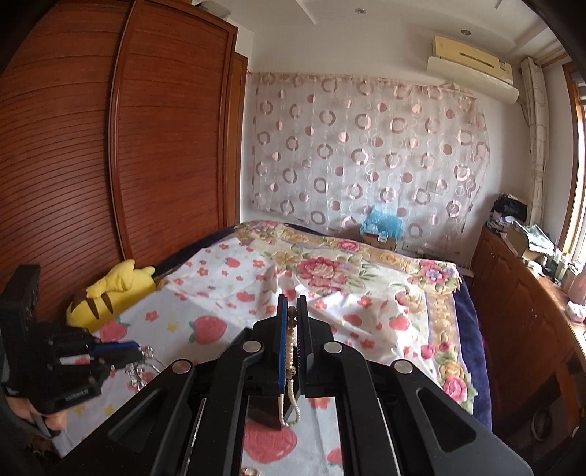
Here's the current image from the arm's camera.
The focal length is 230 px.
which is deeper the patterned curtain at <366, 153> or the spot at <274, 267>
The patterned curtain at <366, 153>.
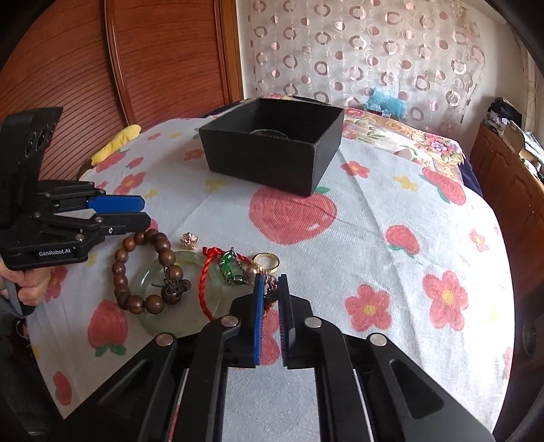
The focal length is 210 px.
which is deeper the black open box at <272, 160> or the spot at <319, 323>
The black open box at <272, 160>.
